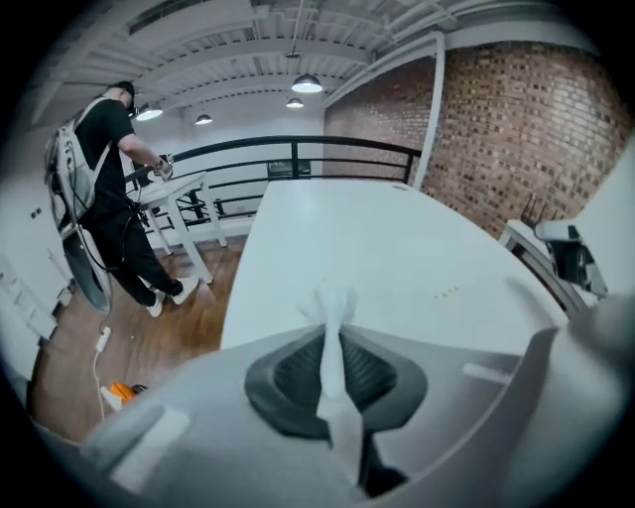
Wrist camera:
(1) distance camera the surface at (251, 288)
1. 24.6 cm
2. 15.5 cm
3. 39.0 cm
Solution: 2. 15.5 cm
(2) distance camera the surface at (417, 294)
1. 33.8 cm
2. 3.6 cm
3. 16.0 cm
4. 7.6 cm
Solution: 3. 16.0 cm
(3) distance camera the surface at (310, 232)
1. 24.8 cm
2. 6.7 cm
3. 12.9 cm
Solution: 1. 24.8 cm
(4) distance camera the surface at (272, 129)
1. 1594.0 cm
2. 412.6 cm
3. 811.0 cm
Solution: 2. 412.6 cm
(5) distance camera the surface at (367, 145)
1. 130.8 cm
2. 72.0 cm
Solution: 1. 130.8 cm
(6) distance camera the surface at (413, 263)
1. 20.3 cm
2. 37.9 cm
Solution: 1. 20.3 cm
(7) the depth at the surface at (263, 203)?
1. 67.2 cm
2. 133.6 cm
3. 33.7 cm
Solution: 3. 33.7 cm
